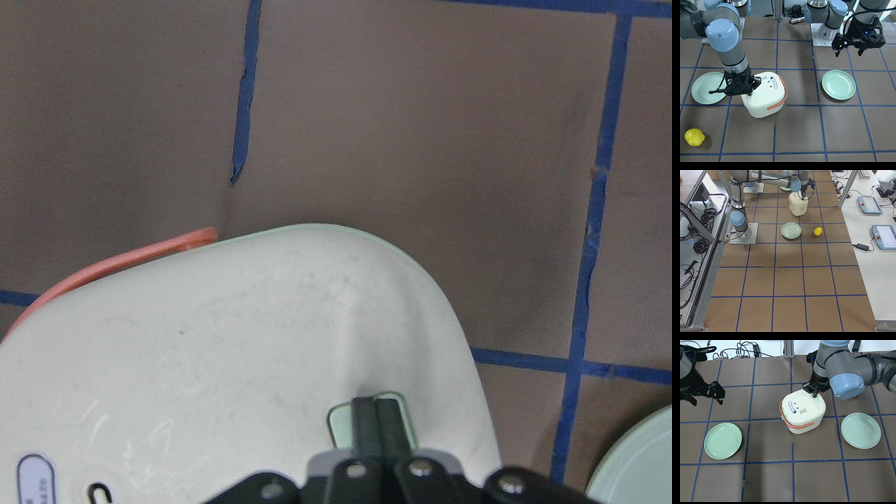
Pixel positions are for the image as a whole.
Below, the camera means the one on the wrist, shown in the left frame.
(1) how far between the green button seen at (x=341, y=426) and the spot at (x=421, y=444)
(in centimeters) Roughly is fine. Format: JSON
Solution: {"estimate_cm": 3}
(2) how far between the spot at (x=139, y=406) and the spot at (x=49, y=351)
(in centimeters) Roughly is fine. Format: JSON
Solution: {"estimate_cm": 4}
(3) how far between the spot at (x=149, y=122) and the spot at (x=233, y=118)
(in centimeters) Roughly is fine. Format: JSON
Solution: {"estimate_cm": 6}
(4) how far between the spot at (x=408, y=488) and the spot at (x=126, y=97)
(in centimeters) Roughly is fine. Format: JSON
Solution: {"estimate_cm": 33}
(5) If I'm looking through this camera, how far away is the spot at (x=126, y=97) in centimeters? Roughly is fine. Format: JSON
Solution: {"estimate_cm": 34}
